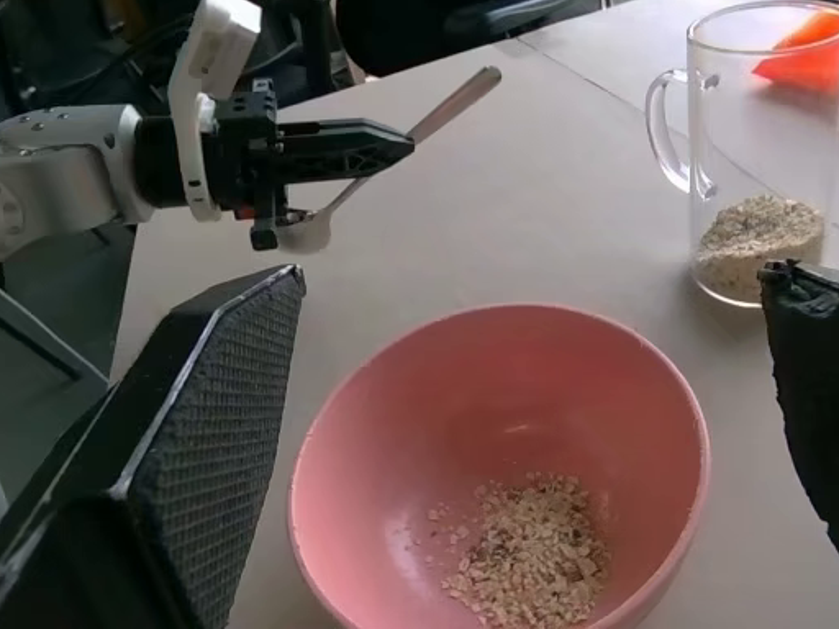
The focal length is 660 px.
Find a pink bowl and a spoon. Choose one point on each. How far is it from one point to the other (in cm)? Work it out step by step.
Pink bowl: at (438, 428), depth ≈ 24.8 cm
Spoon: at (307, 236), depth ≈ 35.2 cm
Gap in the image plane ≈ 10.5 cm
Depth gap = 35.2 - 24.8 = 10.4 cm
Straight-line distance = sqrt(gap in the image plane^2 + depth gap^2) = sqrt(10.5^2 + 10.4^2) = 14.8 cm
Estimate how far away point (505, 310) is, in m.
0.253
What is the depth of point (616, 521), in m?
0.215
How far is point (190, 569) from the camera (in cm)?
6.3
